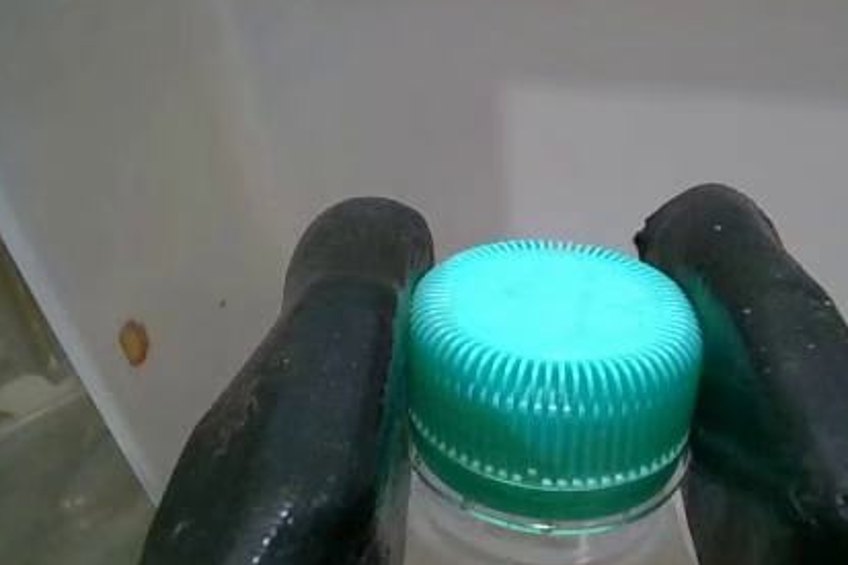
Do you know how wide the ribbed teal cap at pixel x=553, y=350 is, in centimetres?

2.6 cm

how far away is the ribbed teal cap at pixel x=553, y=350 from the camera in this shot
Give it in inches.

2.9 in

